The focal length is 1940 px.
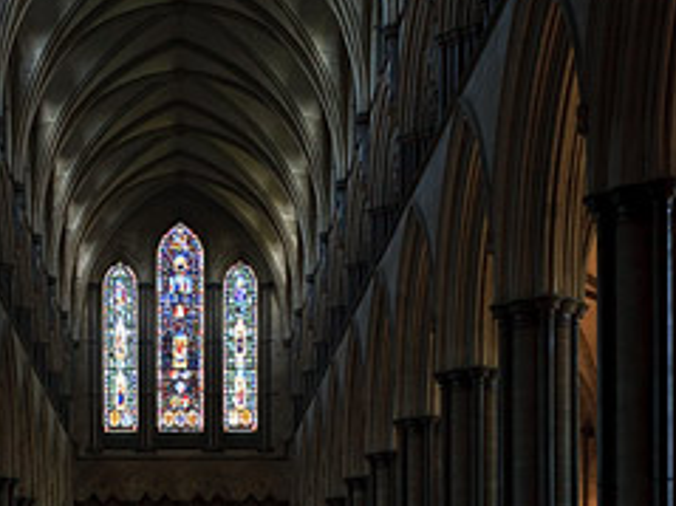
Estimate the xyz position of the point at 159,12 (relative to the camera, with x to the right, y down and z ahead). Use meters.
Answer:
(-4.75, -6.41, 51.76)

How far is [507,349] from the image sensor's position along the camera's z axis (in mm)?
26270

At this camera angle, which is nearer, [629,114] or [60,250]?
[629,114]

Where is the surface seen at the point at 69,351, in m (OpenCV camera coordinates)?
(-9.03, 3.32, 64.69)

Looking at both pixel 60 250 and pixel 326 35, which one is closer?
pixel 326 35

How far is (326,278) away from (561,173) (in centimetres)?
2873

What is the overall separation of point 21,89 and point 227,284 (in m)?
20.5

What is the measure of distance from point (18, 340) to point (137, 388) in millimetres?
18965

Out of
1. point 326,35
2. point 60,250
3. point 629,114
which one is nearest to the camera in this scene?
point 629,114

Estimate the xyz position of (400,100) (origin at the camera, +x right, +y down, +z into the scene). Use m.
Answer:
(1.15, -2.85, 36.68)

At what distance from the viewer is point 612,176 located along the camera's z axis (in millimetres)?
20697

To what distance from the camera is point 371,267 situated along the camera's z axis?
4175 cm

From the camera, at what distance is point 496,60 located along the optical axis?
27008 mm

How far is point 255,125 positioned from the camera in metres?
58.7

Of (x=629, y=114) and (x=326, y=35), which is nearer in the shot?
(x=629, y=114)

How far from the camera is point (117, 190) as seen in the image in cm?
6444

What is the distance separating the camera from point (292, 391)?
65044 mm

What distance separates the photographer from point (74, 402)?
66796 millimetres

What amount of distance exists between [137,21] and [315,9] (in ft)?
19.1

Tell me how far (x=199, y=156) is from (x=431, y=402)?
28.7 metres

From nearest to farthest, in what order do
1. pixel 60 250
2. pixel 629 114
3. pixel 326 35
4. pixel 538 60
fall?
pixel 629 114 < pixel 538 60 < pixel 326 35 < pixel 60 250

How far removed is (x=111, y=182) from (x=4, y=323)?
18846 millimetres

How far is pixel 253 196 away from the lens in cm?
6495
